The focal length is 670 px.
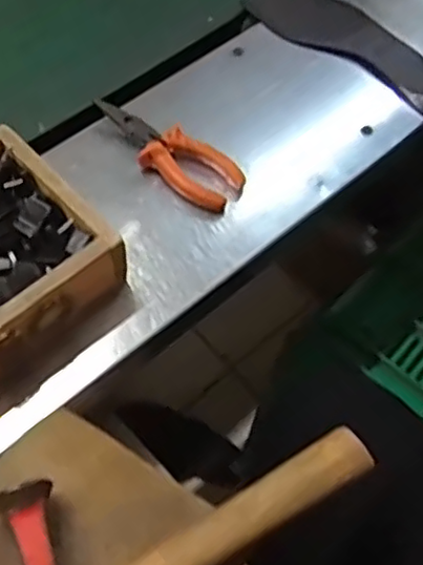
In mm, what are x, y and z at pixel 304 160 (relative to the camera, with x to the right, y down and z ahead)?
(84, -112, 617)

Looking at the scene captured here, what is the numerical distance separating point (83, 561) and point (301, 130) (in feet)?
1.35

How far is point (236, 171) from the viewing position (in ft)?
1.86

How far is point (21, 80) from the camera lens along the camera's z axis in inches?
28.35

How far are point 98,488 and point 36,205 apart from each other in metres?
0.21

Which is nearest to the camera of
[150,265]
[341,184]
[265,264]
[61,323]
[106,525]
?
[106,525]

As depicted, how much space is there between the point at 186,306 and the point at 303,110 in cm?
23.6

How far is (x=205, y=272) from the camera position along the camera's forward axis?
53.0 cm

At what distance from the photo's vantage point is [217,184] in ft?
1.89

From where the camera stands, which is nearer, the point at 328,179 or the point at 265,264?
the point at 328,179

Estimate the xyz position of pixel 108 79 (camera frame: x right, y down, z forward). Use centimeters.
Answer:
(-11.8, -23.6, 75.5)

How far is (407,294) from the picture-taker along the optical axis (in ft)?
2.82

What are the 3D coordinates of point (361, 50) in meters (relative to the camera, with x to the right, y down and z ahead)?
(0.159, -0.247, 0.718)

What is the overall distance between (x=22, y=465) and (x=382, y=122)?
0.43m

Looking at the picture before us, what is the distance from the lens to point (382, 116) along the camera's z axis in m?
0.63

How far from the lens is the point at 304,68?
634 mm

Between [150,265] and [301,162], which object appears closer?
[150,265]

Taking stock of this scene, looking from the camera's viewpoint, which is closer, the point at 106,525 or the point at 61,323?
the point at 106,525

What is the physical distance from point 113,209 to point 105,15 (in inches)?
13.71

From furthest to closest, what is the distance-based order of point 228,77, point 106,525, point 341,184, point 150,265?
1. point 228,77
2. point 341,184
3. point 150,265
4. point 106,525

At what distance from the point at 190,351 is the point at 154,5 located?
782 mm

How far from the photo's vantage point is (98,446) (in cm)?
43.3

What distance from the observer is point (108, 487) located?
0.41 m
